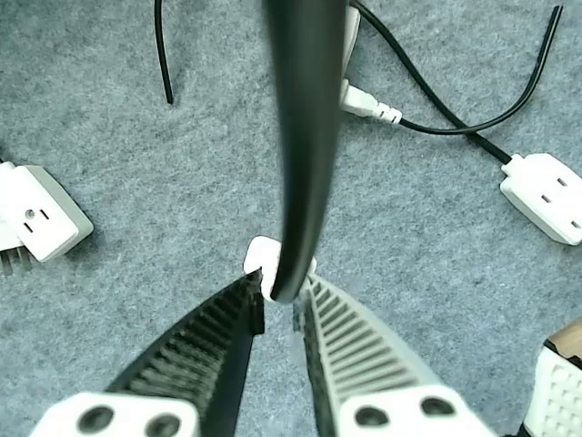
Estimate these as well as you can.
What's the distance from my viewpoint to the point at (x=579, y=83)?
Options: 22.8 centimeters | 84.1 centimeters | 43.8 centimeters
22.8 centimeters
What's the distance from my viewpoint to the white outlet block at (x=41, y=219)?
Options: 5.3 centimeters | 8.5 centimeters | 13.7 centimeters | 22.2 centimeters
22.2 centimeters
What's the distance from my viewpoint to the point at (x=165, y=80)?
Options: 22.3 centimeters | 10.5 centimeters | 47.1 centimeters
22.3 centimeters
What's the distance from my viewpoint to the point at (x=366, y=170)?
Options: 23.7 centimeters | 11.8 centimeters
23.7 centimeters
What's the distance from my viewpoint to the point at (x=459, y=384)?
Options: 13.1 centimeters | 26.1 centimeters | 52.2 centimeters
26.1 centimeters
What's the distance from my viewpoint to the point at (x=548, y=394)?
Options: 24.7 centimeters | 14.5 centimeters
24.7 centimeters
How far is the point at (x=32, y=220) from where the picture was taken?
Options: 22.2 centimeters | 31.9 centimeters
22.2 centimeters
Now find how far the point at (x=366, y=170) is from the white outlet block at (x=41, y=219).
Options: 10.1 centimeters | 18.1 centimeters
18.1 centimeters
